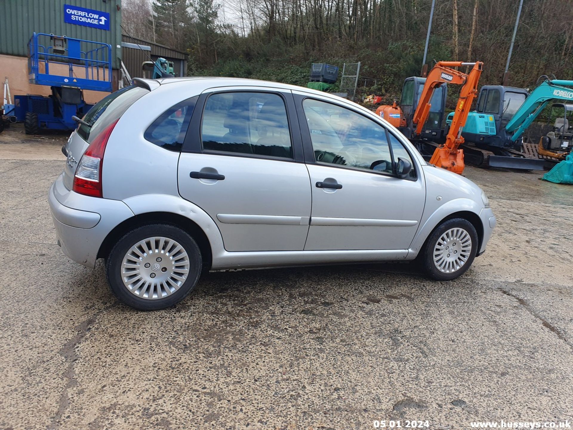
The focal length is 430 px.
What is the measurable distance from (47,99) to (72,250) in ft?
37.9

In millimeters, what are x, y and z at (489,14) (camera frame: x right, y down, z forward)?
(11086, -10939, 23734)

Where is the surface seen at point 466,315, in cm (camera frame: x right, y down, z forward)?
(154, 86, 371)

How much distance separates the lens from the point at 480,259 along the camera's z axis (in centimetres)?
516

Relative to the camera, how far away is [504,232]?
21.0 feet

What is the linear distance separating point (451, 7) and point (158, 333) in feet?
91.0

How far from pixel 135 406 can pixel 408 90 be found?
591 inches

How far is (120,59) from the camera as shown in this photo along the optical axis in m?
16.0

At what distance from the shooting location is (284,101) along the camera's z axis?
3623mm

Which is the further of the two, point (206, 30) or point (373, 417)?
point (206, 30)

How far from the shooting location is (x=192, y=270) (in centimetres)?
335

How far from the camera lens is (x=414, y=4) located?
2691 cm

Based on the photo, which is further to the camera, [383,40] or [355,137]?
[383,40]

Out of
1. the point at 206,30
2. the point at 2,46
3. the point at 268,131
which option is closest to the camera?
the point at 268,131

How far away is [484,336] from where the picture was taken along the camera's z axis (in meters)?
3.39

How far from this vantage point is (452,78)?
11.9 m

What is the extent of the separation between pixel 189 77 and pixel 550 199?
8.77 meters

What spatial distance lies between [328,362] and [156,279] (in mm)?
1424

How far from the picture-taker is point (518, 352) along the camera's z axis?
126 inches

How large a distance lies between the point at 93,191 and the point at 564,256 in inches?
217

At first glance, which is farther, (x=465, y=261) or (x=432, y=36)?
(x=432, y=36)

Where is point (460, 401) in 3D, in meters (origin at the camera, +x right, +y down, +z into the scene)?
(1.06, 1.13, 2.64)

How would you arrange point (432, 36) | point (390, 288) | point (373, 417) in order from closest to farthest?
1. point (373, 417)
2. point (390, 288)
3. point (432, 36)
